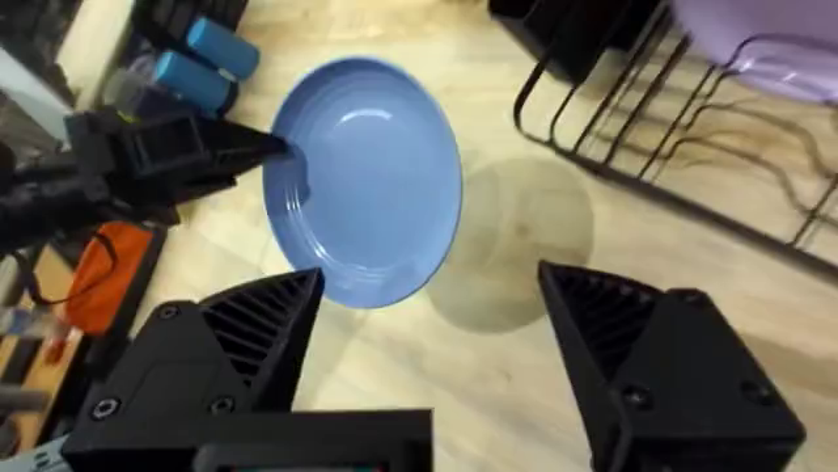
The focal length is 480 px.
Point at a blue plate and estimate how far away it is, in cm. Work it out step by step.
Location: (364, 189)
Edges: (362, 58), (362, 307)
Apparent span = 307 - 58 = 249 px
Real span ~ 17.3 cm
Distance = focal length * real span / apparent span = 480 * 17.3 / 249 = 33.3 cm
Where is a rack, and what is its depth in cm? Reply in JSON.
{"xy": [714, 146], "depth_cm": 37.0}
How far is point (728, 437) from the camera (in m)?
0.104
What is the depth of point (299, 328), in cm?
16.0
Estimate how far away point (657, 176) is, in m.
0.388
